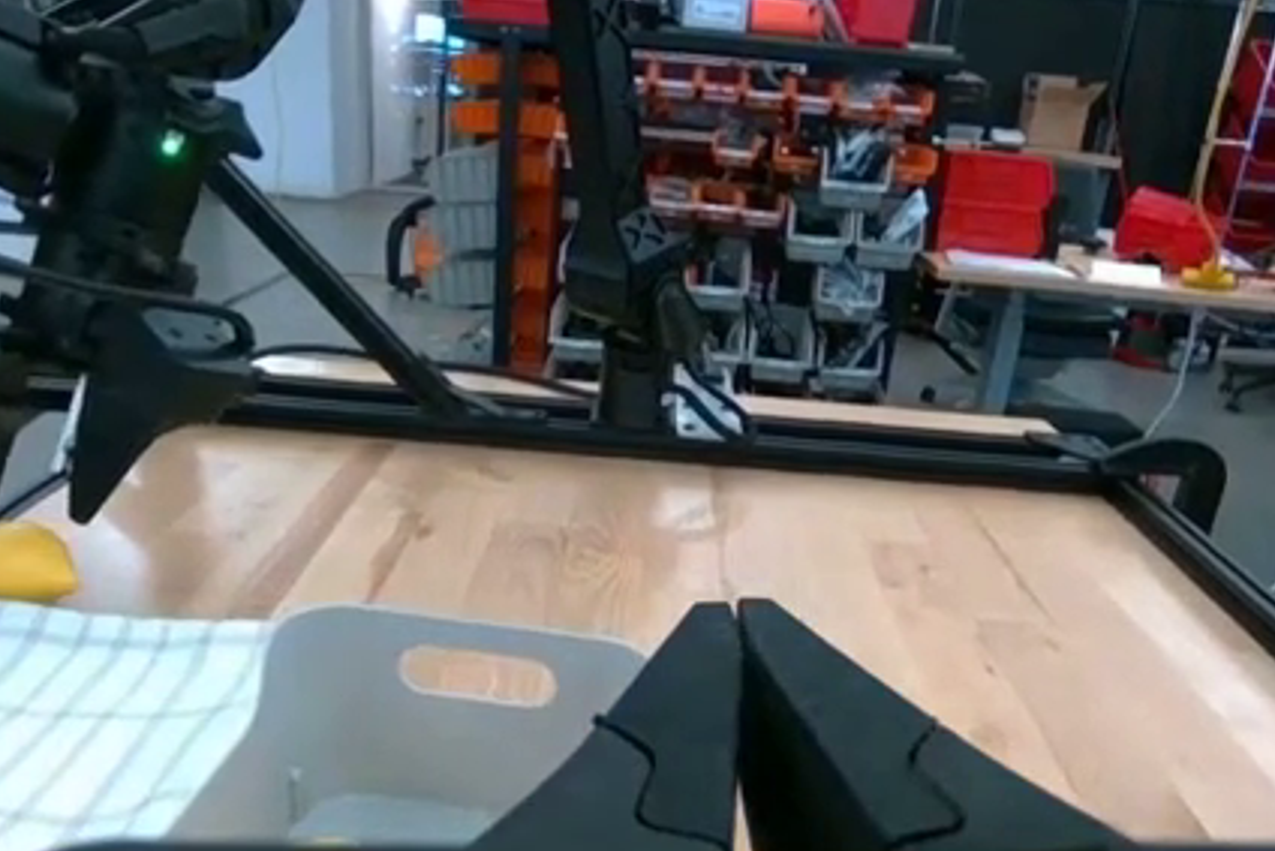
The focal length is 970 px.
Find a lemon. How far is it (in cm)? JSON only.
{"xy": [19, 569], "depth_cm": 46.0}
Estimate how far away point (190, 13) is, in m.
0.403
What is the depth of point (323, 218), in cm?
461.5
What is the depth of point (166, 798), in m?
0.334
